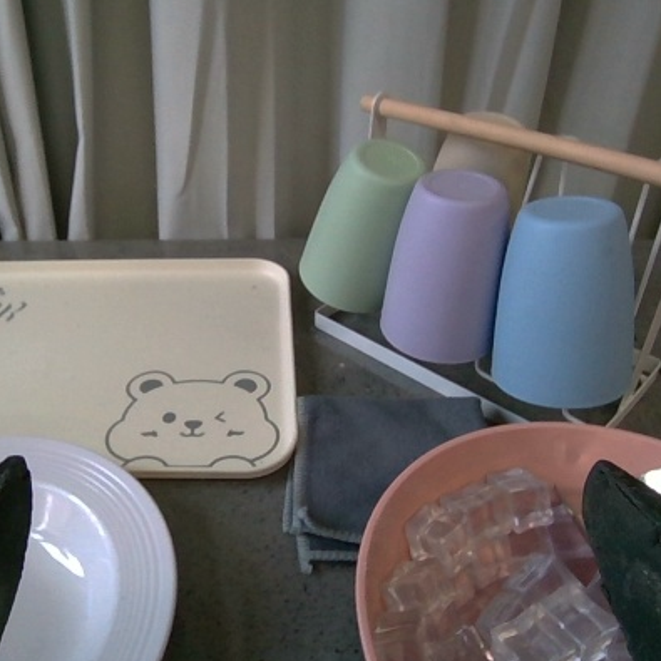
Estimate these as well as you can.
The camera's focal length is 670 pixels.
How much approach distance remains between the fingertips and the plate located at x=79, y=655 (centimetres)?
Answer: Something like 11.8 centimetres.
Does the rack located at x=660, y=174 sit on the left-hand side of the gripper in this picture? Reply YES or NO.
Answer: NO
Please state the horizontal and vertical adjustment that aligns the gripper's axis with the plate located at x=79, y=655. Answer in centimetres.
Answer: The alignment correction needed for the plate located at x=79, y=655 in the end effector's frame is 9.0 centimetres to the left and 22.1 centimetres down.
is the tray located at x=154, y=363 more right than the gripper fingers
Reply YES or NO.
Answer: NO
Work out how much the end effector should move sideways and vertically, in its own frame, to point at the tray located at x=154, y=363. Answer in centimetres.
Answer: The in-plane displacement from the gripper axis to the tray located at x=154, y=363 amounts to 8.5 centimetres to the left and 21.2 centimetres down.
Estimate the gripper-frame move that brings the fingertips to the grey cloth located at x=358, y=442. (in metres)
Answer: In the end effector's own frame, reaching the grey cloth located at x=358, y=442 takes a move of 0.058 metres to the right, 0.204 metres down and 0.254 metres forward.
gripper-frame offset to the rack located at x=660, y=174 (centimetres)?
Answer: Measured from the fingertips in the end effector's frame, the rack located at x=660, y=174 lies 21.9 centimetres to the right, 4.1 centimetres down and 28.9 centimetres forward.
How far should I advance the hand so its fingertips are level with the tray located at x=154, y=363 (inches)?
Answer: 14.1 inches more.
